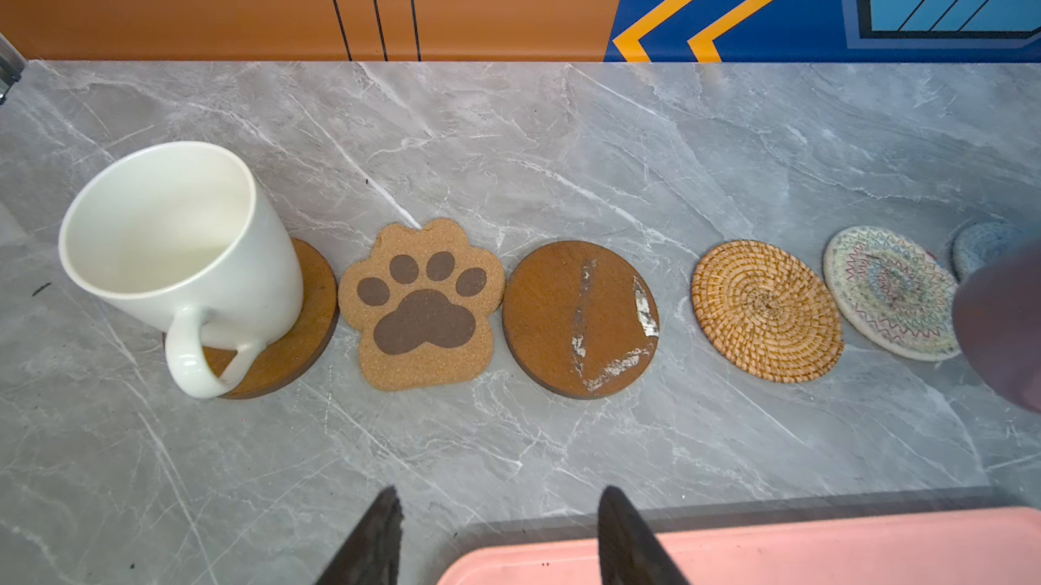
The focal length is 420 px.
How much is the width of the brown disc near <579, 305>? No need to be exact. Write numbers in words.
Answer: eleven centimetres
Please report the distance between the lens and the white mug. No need to be exact. Write numbers in words.
Answer: twenty-four centimetres
How far apart are the white mug near <173, 235> and the brown disc near <579, 305> in real space, point to point? No need to be exact. Write numbers in words.
Answer: twenty-five centimetres
